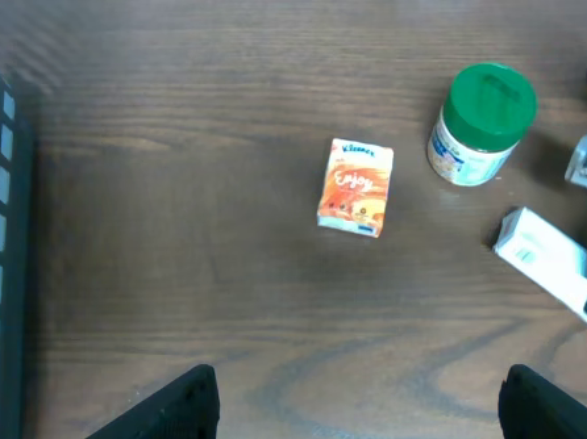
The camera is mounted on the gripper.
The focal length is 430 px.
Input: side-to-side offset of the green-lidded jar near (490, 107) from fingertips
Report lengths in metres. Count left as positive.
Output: -0.097
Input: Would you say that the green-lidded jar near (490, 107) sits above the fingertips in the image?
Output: yes
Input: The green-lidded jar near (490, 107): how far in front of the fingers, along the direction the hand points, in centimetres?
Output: 25.2
